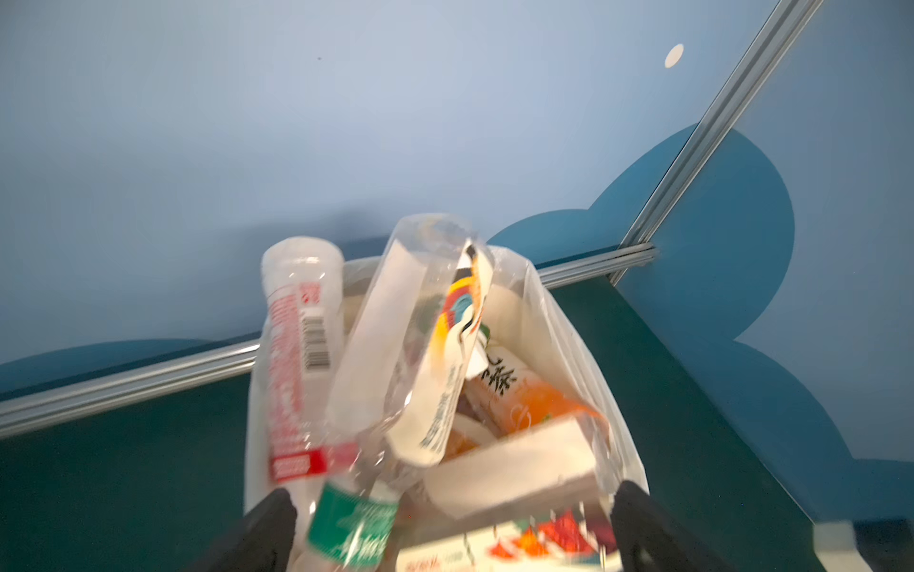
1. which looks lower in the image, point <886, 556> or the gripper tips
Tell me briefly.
Point <886, 556> is lower in the image.
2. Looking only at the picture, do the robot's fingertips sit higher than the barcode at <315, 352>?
No.
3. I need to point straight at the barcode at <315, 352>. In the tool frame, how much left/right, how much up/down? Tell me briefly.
You'd move 8.1 centimeters left and 2.1 centimeters down.
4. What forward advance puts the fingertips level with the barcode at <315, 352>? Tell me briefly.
About 10.6 centimeters.
